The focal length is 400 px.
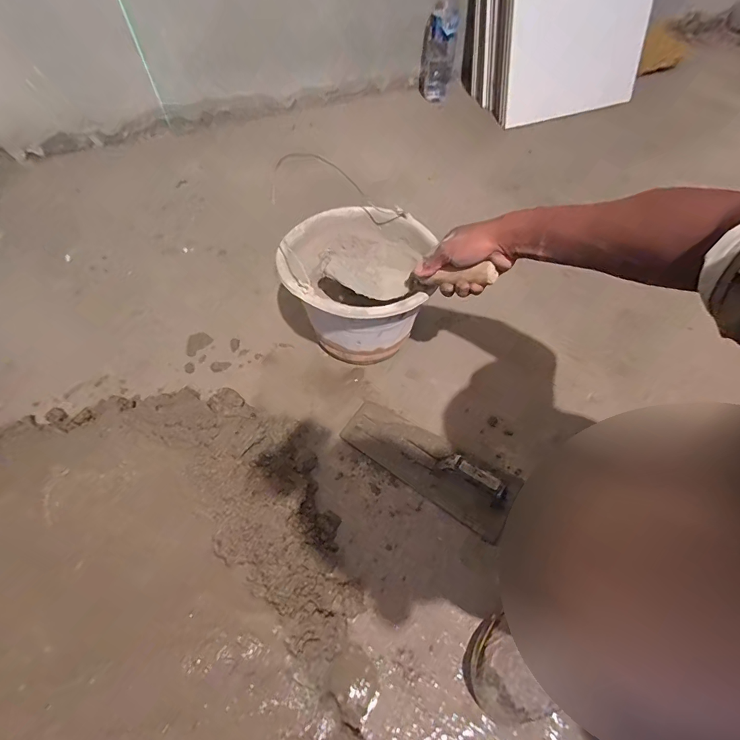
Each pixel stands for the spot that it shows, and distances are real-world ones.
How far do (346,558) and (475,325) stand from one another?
506 millimetres

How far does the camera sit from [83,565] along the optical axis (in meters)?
0.537

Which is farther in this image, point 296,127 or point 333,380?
point 296,127

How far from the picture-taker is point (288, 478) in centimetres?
63.1

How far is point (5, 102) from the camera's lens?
3.649 ft

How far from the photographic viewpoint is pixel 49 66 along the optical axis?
1088 millimetres

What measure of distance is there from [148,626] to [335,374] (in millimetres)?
473

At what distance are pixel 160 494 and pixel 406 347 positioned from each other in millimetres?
500

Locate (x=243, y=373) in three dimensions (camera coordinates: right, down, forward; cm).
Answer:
(-24.8, 0.9, 78.4)

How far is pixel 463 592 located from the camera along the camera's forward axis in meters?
0.552

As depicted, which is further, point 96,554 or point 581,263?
point 96,554

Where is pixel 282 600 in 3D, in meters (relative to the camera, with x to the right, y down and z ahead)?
(-0.117, 0.308, 0.522)

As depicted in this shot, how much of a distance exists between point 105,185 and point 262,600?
118.3 centimetres

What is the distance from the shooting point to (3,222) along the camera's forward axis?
3.461 ft

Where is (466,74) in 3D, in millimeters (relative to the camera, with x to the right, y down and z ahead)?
(333, -1015, 1403)

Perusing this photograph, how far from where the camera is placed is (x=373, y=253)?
0.767 metres

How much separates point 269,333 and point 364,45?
1.133 m

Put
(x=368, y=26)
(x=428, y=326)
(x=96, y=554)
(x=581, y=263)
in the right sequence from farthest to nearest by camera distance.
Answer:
(x=368, y=26)
(x=428, y=326)
(x=96, y=554)
(x=581, y=263)

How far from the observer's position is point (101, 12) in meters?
1.049

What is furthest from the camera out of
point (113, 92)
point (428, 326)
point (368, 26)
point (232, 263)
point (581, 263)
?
point (368, 26)

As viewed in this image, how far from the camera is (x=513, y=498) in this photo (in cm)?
60.4

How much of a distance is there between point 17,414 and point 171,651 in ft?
1.845

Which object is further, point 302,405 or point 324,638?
point 302,405
